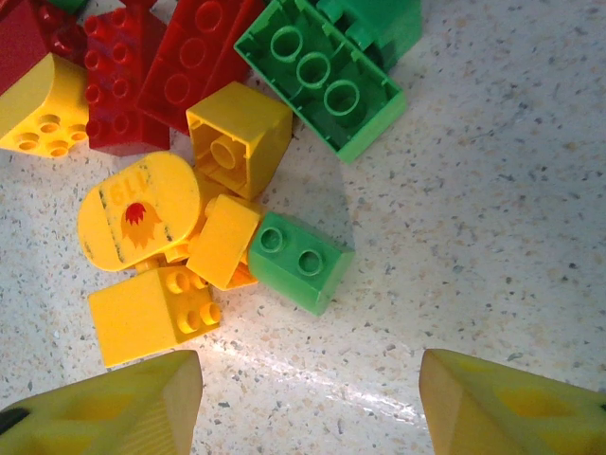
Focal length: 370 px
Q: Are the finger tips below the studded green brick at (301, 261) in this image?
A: yes
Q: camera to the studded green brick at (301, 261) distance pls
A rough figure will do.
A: around 5 inches
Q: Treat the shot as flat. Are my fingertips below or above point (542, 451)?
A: above
